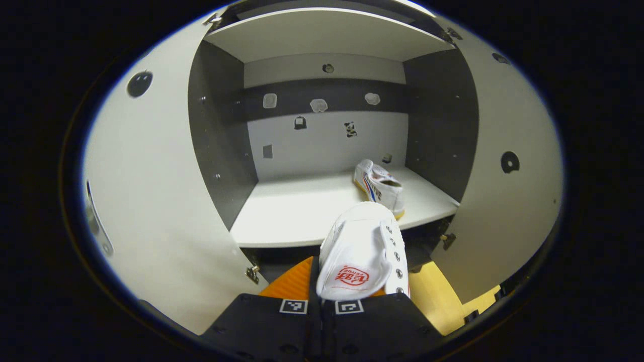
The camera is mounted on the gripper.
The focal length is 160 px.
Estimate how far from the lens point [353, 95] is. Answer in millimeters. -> 371 mm
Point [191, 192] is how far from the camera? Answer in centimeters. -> 14.4 cm
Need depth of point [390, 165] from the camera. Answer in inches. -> 18.9 in
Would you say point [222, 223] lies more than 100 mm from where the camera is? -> yep
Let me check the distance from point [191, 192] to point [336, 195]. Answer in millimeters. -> 285 mm
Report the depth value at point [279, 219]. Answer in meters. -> 0.284 m
